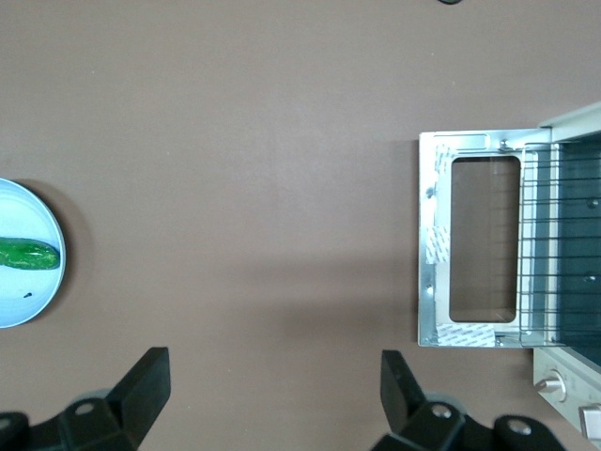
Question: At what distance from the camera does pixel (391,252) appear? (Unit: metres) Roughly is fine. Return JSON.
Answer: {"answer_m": 0.53}

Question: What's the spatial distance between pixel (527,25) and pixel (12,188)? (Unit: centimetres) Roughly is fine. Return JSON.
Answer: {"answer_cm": 78}

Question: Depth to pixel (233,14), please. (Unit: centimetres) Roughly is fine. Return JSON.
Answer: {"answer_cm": 51}

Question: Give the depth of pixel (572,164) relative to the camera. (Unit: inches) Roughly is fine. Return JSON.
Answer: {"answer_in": 18}

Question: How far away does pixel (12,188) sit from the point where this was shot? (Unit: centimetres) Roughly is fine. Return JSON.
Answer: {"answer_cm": 54}

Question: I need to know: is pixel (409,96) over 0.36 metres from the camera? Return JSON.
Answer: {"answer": true}

